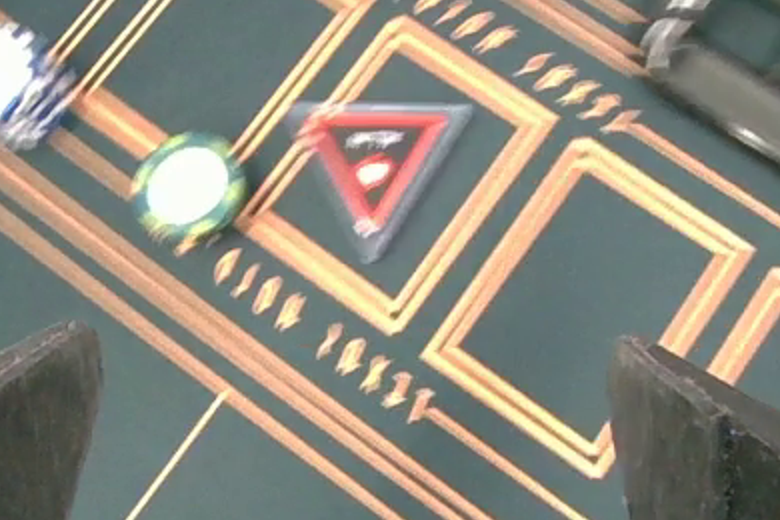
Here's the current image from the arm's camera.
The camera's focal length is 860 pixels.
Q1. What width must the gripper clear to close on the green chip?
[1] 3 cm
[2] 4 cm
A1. [2]

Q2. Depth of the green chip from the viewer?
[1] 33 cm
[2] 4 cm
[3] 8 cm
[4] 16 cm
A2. [1]

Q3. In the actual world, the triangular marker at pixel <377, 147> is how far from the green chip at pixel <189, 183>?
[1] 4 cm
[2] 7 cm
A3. [2]

